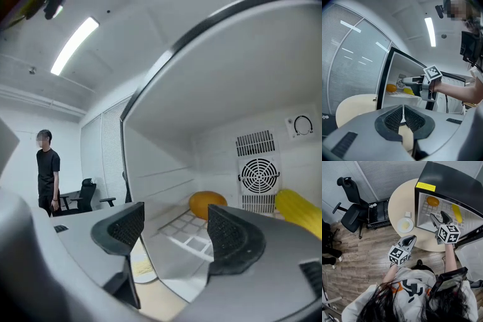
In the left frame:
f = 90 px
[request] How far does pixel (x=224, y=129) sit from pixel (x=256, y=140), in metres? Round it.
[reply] 0.08 m.
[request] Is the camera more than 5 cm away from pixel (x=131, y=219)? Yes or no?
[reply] Yes.
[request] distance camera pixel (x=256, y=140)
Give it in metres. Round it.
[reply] 0.14 m.
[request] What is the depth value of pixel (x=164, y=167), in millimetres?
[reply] 218 mm.
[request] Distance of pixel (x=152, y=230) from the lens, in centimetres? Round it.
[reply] 18 cm.
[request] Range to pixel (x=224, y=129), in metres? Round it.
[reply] 0.19 m.
